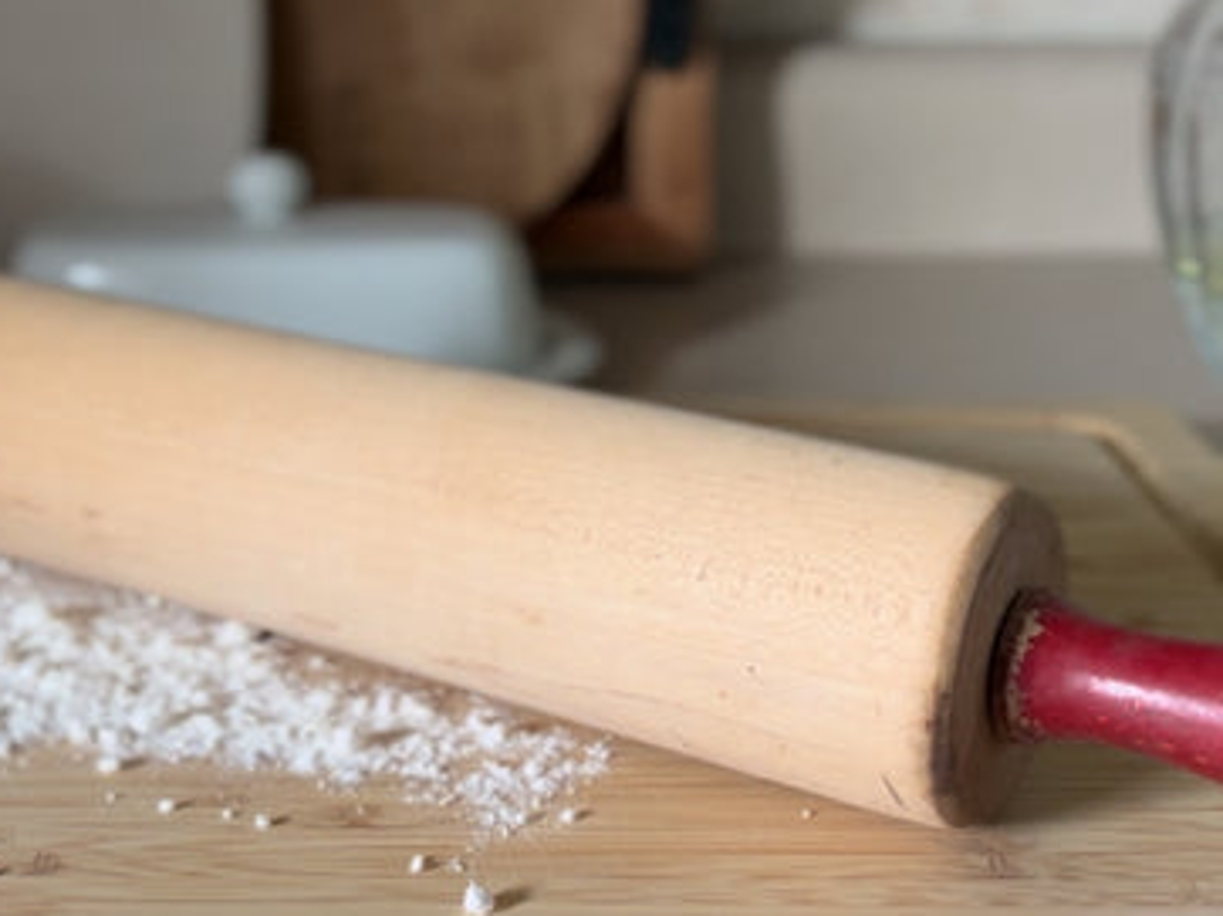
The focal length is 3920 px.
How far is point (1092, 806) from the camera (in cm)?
98.6
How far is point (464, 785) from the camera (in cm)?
99.8
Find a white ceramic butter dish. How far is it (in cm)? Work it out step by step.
Location: (326, 275)
Endpoints: (28, 234), (596, 343)
Span in the image = sqrt((596 - 28)^2 + (343 - 234)^2) = 578 px
True span ≈ 20.0 cm
Depth = focal length * true span / span in the image = 3920 * 20.0 / 578 = 135.6 cm
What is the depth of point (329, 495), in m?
1.049
